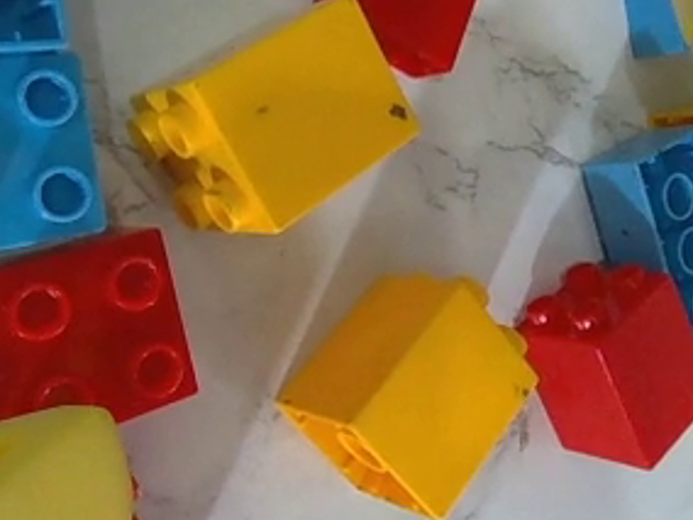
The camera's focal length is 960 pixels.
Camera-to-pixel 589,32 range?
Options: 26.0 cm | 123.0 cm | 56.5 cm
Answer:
26.0 cm
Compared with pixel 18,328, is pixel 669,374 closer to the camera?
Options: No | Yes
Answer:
No
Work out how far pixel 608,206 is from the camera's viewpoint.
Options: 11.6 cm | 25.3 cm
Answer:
25.3 cm
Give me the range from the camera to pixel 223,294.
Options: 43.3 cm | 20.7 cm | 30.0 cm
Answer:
20.7 cm
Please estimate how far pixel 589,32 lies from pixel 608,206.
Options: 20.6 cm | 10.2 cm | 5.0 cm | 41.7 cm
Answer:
5.0 cm
